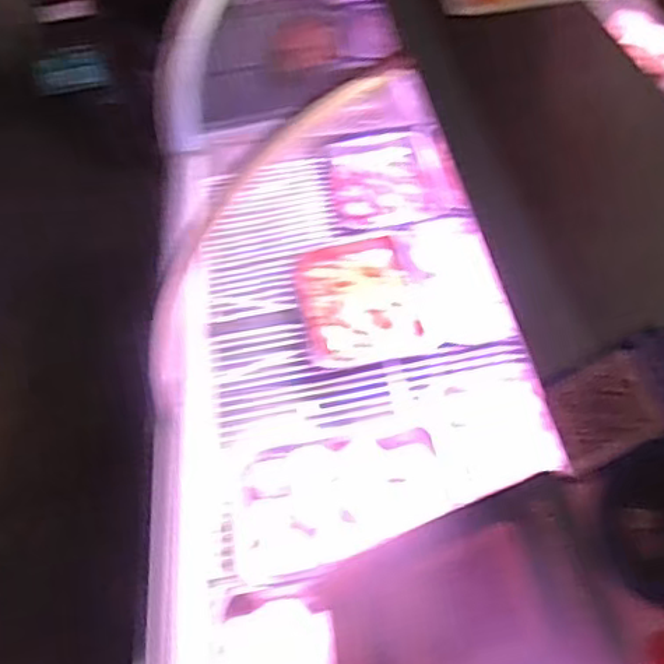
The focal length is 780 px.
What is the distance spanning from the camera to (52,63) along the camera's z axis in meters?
2.29

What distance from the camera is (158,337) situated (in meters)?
1.04

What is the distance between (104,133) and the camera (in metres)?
2.48

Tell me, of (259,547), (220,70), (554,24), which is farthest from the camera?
(220,70)

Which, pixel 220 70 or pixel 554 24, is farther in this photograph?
pixel 220 70

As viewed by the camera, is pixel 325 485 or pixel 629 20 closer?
pixel 325 485

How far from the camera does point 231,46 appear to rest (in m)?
1.96

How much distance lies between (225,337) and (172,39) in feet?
1.97

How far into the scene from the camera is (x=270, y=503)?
1076 mm

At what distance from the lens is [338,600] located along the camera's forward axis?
487 mm

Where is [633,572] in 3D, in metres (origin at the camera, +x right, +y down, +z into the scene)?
(0.146, 0.116, 0.376)

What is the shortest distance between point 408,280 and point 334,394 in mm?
247

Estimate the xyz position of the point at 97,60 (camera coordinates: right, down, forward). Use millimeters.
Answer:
(-681, -787, 2266)

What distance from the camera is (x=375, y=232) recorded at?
1424mm

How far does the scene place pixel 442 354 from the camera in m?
1.24

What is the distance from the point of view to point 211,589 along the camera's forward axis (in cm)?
98.6

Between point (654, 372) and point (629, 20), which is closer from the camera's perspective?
point (654, 372)

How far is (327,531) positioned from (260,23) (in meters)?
1.44

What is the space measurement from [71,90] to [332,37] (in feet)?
2.85

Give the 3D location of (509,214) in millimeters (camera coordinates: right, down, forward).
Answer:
(143, -95, 623)

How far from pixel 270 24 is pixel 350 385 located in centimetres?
117.7

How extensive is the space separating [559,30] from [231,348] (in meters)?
0.77

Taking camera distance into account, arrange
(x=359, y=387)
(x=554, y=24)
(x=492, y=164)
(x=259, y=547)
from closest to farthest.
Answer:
(x=492, y=164)
(x=554, y=24)
(x=259, y=547)
(x=359, y=387)
